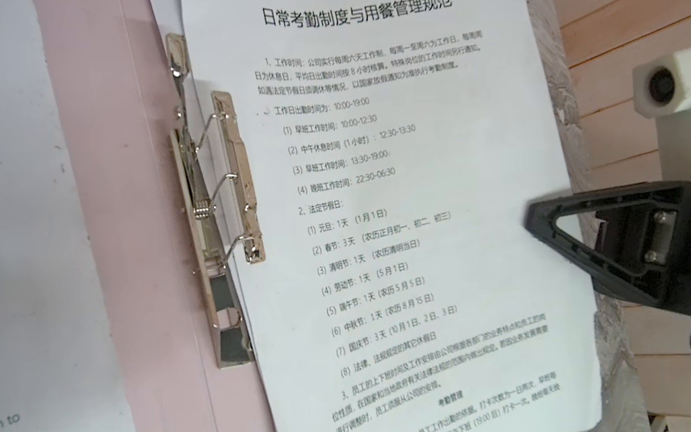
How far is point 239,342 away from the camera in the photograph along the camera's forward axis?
0.620ft

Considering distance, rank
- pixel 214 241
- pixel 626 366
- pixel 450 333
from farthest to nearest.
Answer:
pixel 626 366, pixel 450 333, pixel 214 241

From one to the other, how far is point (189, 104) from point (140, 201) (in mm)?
48

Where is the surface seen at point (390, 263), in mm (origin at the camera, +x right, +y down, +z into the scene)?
(22, 25, 246)

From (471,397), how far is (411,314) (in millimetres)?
60

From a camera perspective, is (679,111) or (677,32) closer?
(679,111)

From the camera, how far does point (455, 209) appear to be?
269 millimetres

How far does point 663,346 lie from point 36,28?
76.5cm

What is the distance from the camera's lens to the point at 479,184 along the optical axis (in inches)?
10.92

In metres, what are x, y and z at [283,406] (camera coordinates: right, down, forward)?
(-0.029, 0.081, 0.199)

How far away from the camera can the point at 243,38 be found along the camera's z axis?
8.87 inches

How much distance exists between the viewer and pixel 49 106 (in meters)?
0.153

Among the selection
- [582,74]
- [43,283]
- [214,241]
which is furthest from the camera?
[582,74]

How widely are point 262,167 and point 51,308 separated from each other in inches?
4.26

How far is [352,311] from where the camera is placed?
0.756ft

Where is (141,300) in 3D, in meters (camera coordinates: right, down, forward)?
(-0.079, 0.030, 0.165)

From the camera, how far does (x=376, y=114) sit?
10.25 inches

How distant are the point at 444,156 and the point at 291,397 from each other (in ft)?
0.499

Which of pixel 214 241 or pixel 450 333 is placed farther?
pixel 450 333

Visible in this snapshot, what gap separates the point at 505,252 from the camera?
0.278 m

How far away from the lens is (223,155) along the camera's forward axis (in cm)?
19.2

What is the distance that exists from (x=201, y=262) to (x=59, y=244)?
0.176ft

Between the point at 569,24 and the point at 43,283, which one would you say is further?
the point at 569,24
